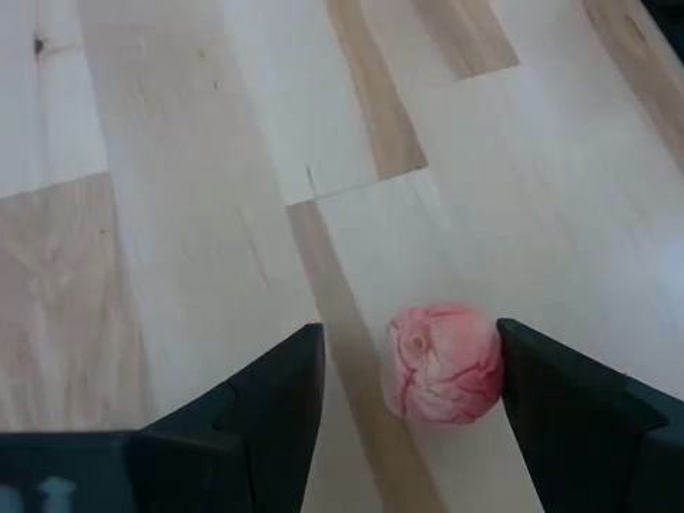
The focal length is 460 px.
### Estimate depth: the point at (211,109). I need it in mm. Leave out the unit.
140

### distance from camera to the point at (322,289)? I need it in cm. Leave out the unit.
12

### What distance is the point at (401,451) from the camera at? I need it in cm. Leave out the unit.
11

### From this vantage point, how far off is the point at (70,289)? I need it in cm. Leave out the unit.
12

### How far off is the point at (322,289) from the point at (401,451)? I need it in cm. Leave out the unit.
4

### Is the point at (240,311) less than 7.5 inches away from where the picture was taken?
Yep.

